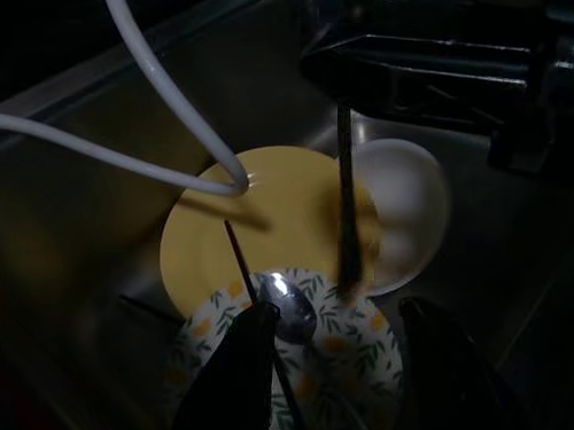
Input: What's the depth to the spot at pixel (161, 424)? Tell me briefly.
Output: Measured from the camera, the spot at pixel (161, 424) is 32.9 centimeters away.
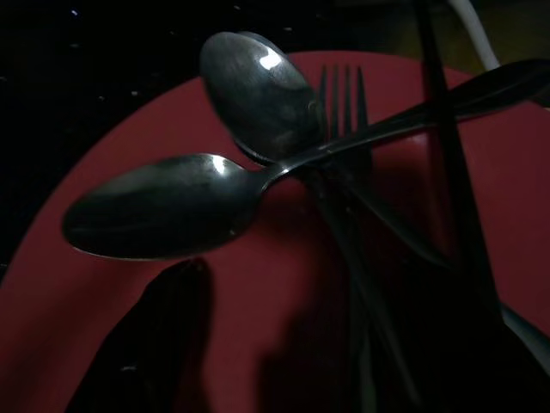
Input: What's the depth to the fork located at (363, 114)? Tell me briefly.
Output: Measured from the camera, the fork located at (363, 114) is 12.0 centimeters away.
